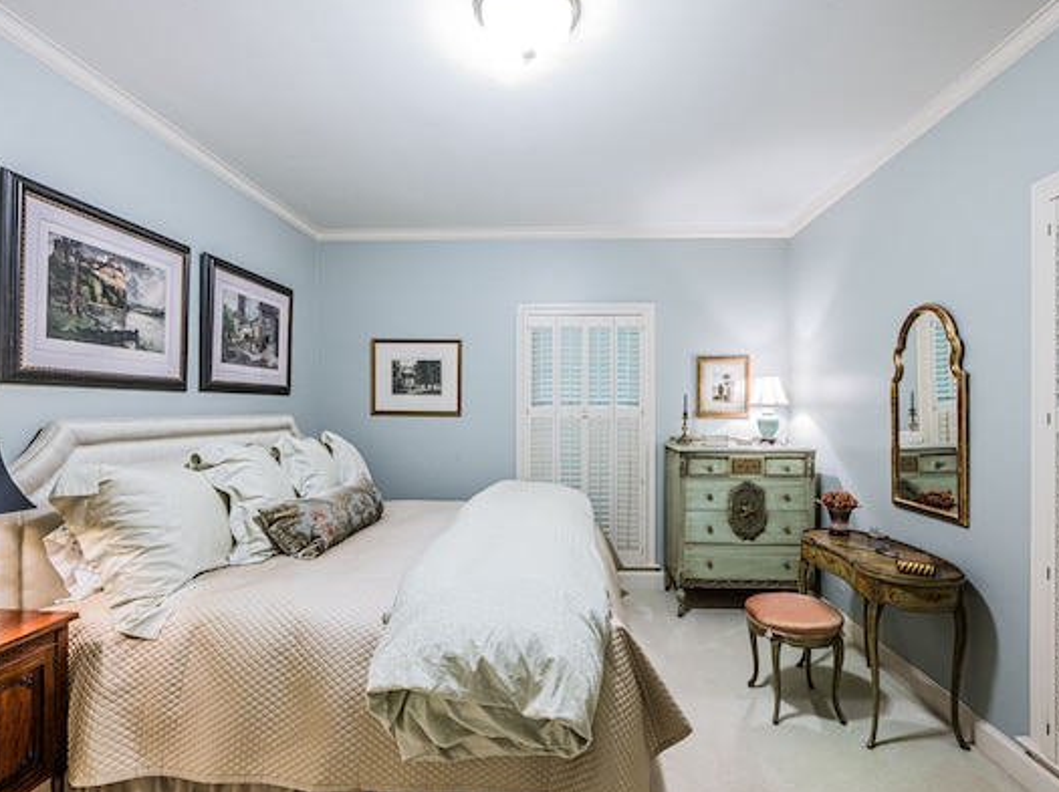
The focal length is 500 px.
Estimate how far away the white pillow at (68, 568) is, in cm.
178.3
